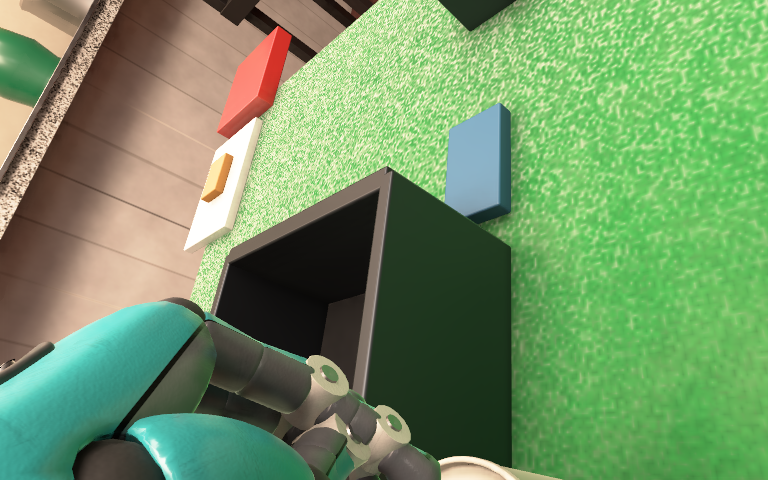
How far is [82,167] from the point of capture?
1691mm

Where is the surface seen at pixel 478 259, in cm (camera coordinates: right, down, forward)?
(5.6, 1.2, 30.1)

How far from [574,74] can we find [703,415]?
23.3cm

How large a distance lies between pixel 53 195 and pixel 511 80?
1.67m

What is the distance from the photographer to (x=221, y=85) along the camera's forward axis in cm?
216.5

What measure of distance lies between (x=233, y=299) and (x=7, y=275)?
4.806ft

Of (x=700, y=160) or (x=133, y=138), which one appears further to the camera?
(x=133, y=138)

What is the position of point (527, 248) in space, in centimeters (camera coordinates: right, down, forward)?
(9.1, 0.5, 32.2)

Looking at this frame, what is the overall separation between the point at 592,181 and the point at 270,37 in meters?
0.72

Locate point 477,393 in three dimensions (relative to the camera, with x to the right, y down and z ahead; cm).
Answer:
(4.9, 8.1, 26.7)

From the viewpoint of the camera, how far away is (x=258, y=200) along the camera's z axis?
695 mm

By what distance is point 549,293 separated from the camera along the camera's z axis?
297mm

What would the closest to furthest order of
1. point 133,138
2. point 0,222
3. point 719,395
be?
point 719,395 → point 0,222 → point 133,138

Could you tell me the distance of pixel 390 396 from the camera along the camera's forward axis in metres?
0.23

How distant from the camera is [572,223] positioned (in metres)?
0.30

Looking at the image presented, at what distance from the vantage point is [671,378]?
23.2 centimetres

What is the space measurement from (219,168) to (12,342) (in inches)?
43.53

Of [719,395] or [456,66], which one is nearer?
[719,395]

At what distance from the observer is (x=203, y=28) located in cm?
218.0

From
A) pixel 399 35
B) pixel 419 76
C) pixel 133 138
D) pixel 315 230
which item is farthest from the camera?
pixel 133 138

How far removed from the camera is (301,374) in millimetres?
94

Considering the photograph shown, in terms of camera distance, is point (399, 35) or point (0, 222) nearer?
point (399, 35)

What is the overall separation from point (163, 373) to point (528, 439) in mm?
248
